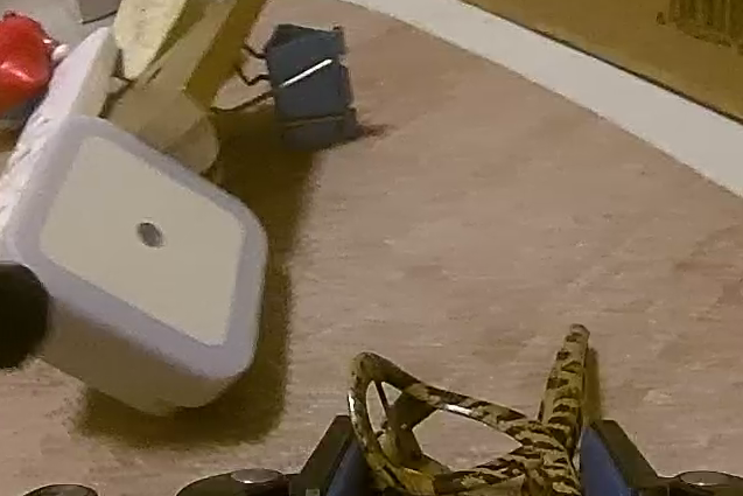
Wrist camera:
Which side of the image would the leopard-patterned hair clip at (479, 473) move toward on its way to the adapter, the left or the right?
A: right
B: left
B
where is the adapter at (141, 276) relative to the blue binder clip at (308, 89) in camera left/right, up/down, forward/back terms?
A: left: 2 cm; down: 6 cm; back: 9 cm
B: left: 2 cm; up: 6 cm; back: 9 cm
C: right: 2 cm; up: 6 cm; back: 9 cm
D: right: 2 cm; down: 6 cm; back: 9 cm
A
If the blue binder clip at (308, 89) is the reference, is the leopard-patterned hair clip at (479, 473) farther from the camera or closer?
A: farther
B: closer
B
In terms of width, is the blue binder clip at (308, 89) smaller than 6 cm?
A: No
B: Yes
B
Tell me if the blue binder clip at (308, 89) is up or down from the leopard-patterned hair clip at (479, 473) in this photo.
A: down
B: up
B
